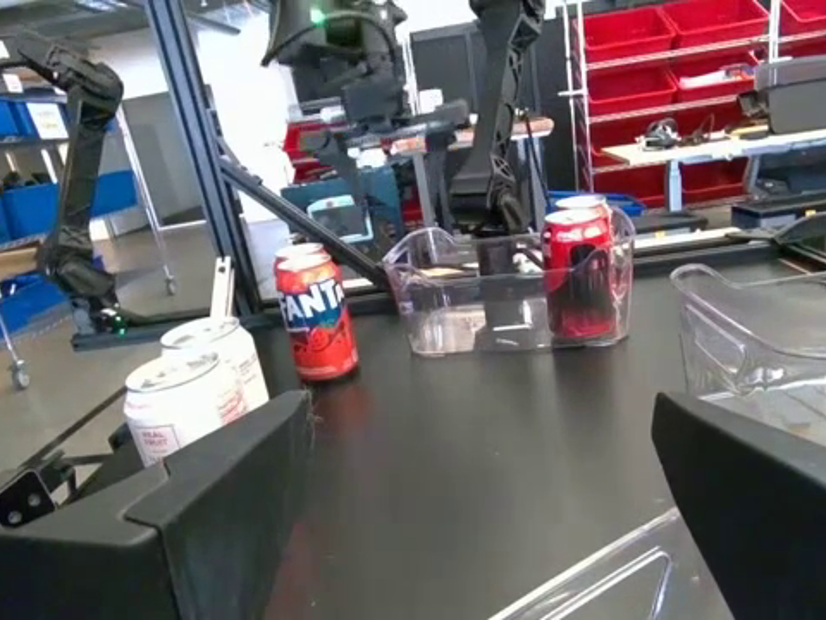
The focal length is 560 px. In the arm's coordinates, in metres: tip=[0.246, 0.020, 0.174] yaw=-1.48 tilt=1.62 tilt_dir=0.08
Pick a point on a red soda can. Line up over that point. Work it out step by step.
Red soda can: at (310, 276)
Going straight down, the gripper lands: below the picture
Gap right in the picture ≈ -0.140 m
Gap up in the picture ≈ 0.423 m
Picture right, in the arm's axes = (cos(yaw), sin(yaw)) = (cos(-1.48), sin(-1.48)) = (0.091, -0.996)
Picture up, in the arm's axes = (-sin(yaw), cos(yaw)) = (0.996, 0.091)
Move = gap right × picture right + gap up × picture up = -0.140 × (0.091, -0.996) + 0.423 × (0.996, 0.091) = (0.409, 0.178) m
New position = tip + move = (0.246, 0.020) + (0.409, 0.178) = (0.655, 0.198) m
Length of the move = √(0.409² + 0.178²) = 0.446 m
Already lined up (within 0.02 m)? 0.446 ≥ 0.02, so no
